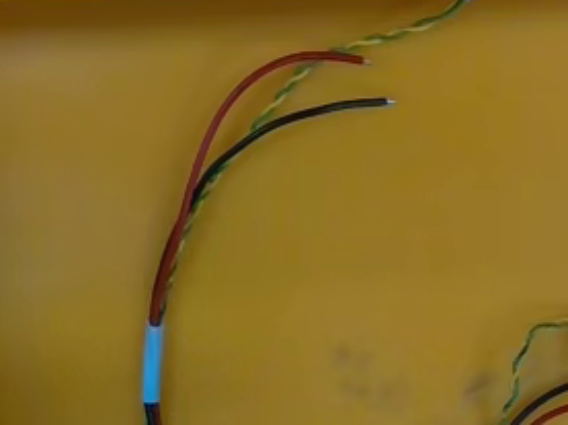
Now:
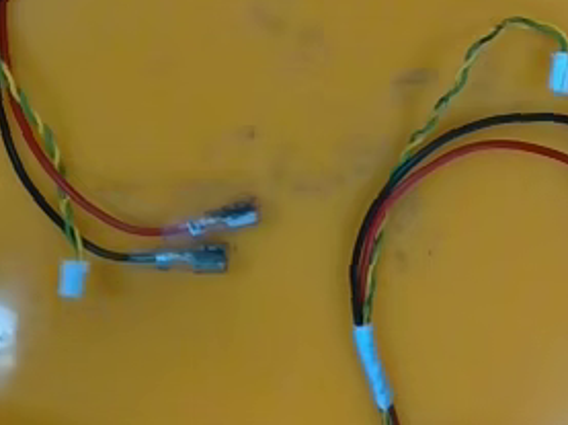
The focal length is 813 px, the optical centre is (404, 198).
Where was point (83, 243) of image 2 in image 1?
out of view
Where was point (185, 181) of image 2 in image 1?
out of view
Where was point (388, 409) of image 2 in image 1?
out of view
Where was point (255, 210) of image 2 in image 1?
out of view
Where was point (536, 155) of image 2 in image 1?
out of view
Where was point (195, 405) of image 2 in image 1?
out of view
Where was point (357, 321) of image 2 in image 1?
out of view
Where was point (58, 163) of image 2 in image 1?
out of view
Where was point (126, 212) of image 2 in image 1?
out of view
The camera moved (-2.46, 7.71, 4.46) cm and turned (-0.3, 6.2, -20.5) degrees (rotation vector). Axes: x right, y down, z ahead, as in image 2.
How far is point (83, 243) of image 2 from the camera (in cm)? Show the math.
Same point in image 1: out of view, so can't triangulate
Depth by eye ≈ 19.0 cm
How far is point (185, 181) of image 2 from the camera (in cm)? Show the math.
Same point in image 1: out of view, so can't triangulate
Depth by eye ≈ 18.6 cm
